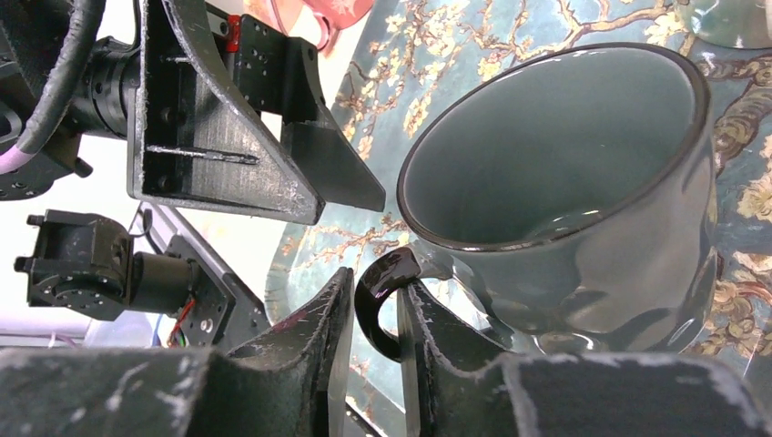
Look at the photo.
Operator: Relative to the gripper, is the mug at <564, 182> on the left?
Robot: no
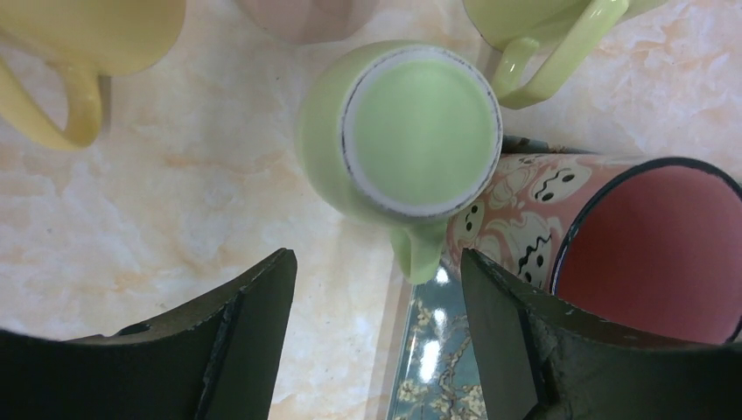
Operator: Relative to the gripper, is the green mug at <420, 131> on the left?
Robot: no
